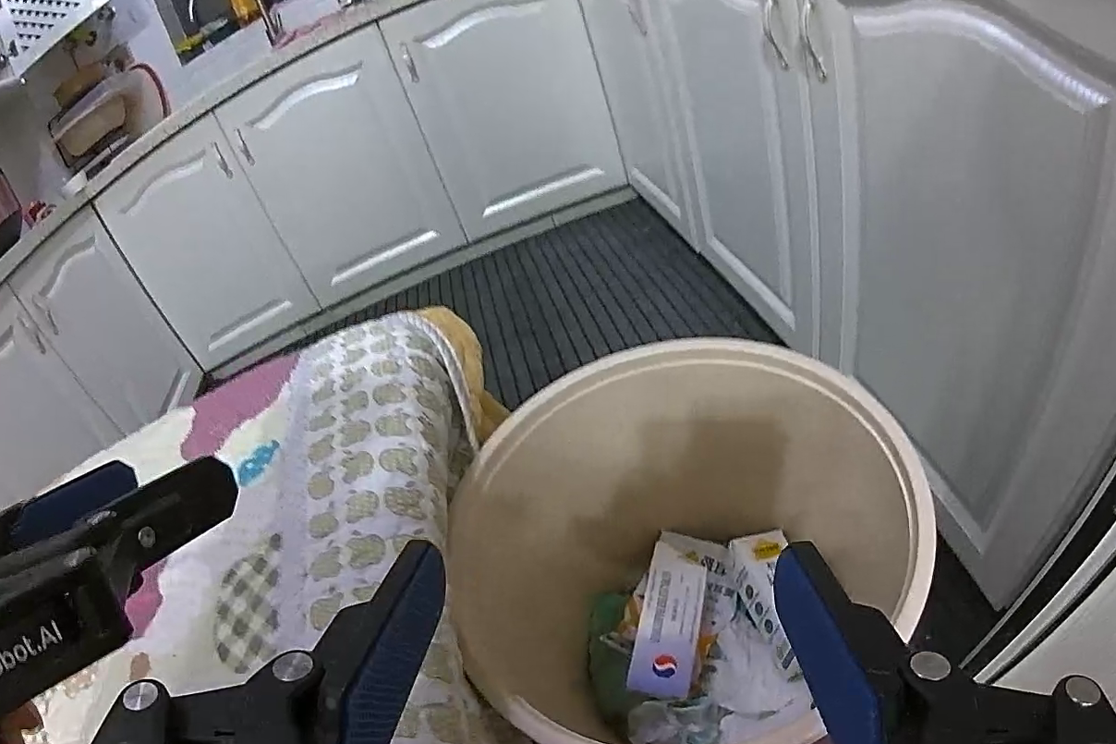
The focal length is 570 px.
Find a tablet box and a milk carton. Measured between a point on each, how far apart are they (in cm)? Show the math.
Tablet box: at (671, 626), depth ≈ 40.9 cm
Milk carton: at (758, 580), depth ≈ 41.0 cm
Offset in the image plane ≈ 7.5 cm
Depth offset = 41.0 - 40.9 = 0.1 cm
Straight-line distance = √(offset in the image plane² + depth offset²) = √(7.5² + 0.1²) = 7.5 cm
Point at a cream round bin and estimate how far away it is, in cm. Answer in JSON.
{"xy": [918, 535], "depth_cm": 23.8}
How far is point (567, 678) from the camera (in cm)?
41.1
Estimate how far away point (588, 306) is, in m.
1.218
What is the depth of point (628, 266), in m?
1.285
